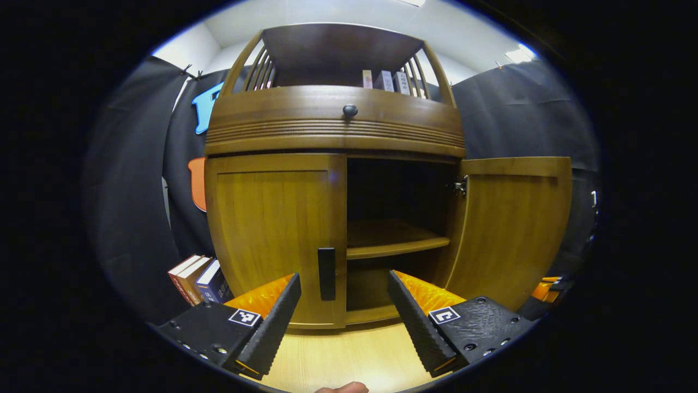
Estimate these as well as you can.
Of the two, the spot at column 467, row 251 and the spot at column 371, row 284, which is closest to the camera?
The closer one is the spot at column 467, row 251.
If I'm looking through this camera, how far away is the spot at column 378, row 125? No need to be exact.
I'd say 294 millimeters.
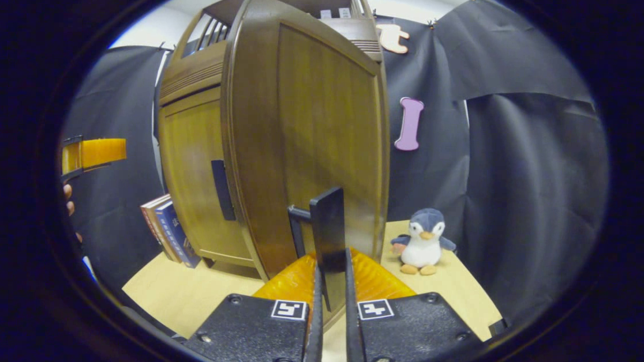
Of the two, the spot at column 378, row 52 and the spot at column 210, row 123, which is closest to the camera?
The closer one is the spot at column 378, row 52.
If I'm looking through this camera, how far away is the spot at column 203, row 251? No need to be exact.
I'd say 468 millimeters.
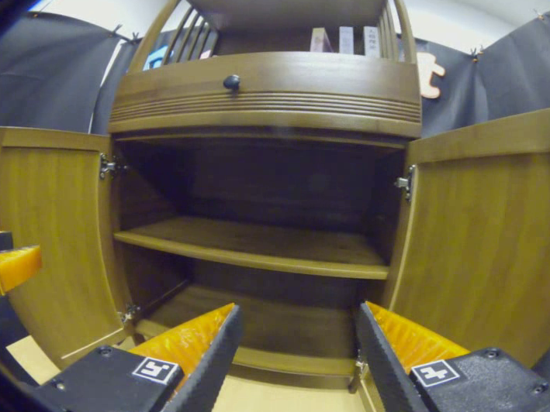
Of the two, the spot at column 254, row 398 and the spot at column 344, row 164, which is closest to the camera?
The closer one is the spot at column 254, row 398.
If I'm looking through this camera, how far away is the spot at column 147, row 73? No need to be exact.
I'd say 376 millimeters.
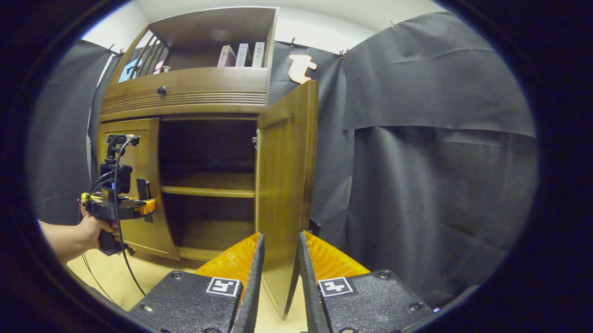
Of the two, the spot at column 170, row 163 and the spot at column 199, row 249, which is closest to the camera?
The closer one is the spot at column 199, row 249.
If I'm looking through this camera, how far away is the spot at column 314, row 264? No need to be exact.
I'd say 92 millimeters.
